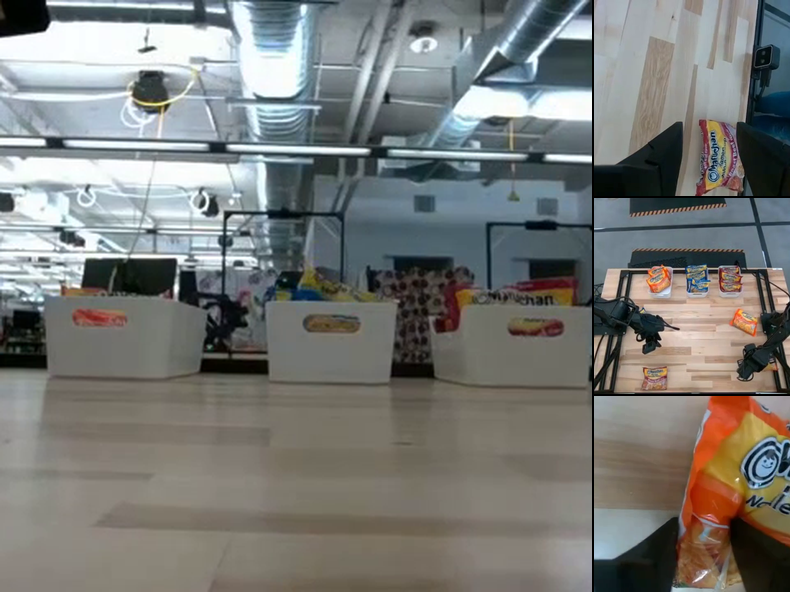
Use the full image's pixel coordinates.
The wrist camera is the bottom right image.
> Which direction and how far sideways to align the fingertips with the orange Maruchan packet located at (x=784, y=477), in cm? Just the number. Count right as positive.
4.1
